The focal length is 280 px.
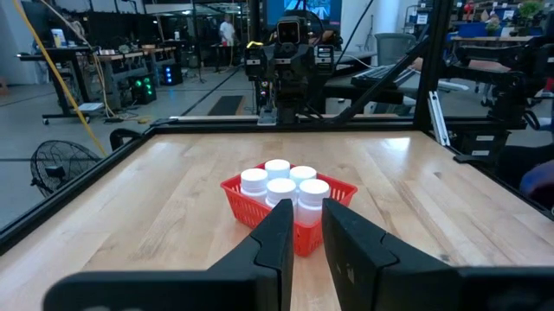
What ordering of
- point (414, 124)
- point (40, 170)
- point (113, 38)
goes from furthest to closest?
1. point (113, 38)
2. point (40, 170)
3. point (414, 124)

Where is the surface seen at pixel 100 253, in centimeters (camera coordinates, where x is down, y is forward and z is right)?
(11.6, 34.0, -21.9)

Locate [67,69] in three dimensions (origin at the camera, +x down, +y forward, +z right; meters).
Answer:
(-1.184, 3.664, -2.808)

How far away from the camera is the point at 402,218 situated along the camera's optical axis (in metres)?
0.395

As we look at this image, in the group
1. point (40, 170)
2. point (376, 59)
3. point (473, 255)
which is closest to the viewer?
point (473, 255)

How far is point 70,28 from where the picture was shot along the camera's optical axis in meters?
3.403

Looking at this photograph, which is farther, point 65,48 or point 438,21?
point 65,48

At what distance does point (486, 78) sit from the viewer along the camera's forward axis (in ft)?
2.431

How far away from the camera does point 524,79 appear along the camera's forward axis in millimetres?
684

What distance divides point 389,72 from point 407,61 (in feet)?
0.149

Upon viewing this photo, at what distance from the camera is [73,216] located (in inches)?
16.26

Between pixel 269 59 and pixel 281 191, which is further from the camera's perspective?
pixel 269 59

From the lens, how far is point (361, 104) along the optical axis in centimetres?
71.8

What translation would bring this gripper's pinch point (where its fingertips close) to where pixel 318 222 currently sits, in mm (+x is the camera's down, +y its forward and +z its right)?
(53, 209, 35)

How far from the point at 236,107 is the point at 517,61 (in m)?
2.963

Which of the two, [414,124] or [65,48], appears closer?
[414,124]

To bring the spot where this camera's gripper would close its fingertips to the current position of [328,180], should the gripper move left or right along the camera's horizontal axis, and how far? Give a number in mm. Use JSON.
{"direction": "right", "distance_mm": 59}

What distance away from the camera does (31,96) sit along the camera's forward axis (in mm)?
4632

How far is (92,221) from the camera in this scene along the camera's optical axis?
39.9 centimetres

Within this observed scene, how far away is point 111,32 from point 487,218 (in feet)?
14.919

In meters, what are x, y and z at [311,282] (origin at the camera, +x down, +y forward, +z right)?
(0.132, 0.296, 0.034)

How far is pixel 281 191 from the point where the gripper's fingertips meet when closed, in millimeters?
226

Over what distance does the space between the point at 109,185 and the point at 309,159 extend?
0.380 m

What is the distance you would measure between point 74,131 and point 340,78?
127.49 inches

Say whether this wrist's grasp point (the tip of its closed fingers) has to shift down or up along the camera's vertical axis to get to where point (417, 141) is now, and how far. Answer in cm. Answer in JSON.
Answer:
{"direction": "up", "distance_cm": 6.2}

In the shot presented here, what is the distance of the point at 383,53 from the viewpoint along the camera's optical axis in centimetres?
172.0

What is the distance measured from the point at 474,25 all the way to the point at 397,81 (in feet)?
11.004
